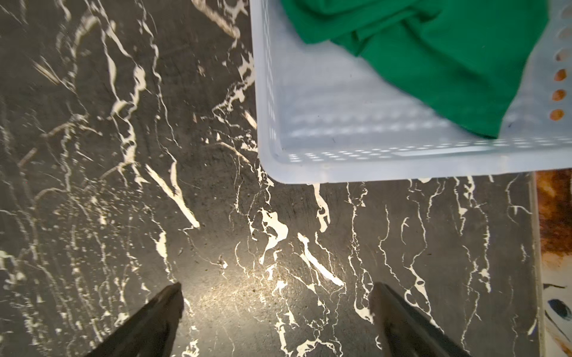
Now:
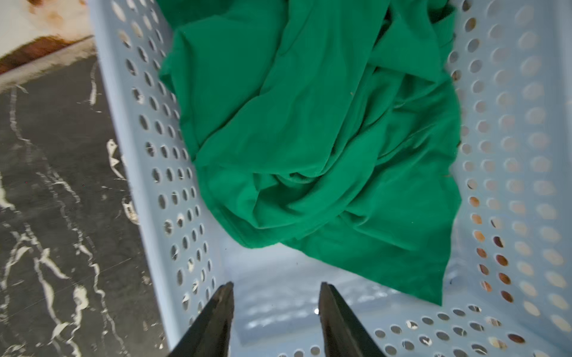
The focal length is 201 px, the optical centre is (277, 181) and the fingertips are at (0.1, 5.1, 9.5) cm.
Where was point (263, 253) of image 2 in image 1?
[317, 57]
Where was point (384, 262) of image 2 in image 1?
[444, 87]
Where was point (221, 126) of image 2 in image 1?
out of view
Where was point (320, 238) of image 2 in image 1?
[380, 46]
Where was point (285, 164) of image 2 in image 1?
out of view
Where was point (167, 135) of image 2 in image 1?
out of view
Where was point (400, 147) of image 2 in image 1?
out of view
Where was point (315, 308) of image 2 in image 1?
[360, 127]
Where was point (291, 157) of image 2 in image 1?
out of view
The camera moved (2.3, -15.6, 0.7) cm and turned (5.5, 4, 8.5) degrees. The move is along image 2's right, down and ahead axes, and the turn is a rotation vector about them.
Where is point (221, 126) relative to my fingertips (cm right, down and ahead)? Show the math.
Match in image 1: out of view, so can't triangulate
Estimated depth ≈ 13.8 cm
Right of the camera ≈ -3.9 cm
Down from the camera ≈ -3.5 cm
Offset = (right, down, depth) - fingertips = (-3.9, -3.5, 13.8) - (0.1, 5.1, 9.5) = (-4.0, -8.6, 4.3) cm
Would closing now pinch that exact spot? no
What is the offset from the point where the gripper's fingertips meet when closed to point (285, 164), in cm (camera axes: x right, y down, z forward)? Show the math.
Match in image 1: out of view, so can't triangulate
Estimated depth ≈ 14.7 cm
Right of the camera = (x - centre x) × depth / focal length = (285 - 277) × 14.7 / 201 = 0.6 cm
Down from the camera = (y - centre y) × depth / focal length = (164 - 181) × 14.7 / 201 = -1.2 cm
Offset = (right, down, depth) - fingertips = (0.6, -1.2, 14.7) - (0.1, 5.1, 9.5) = (0.5, -6.3, 5.2) cm
Would closing now pinch that exact spot? no
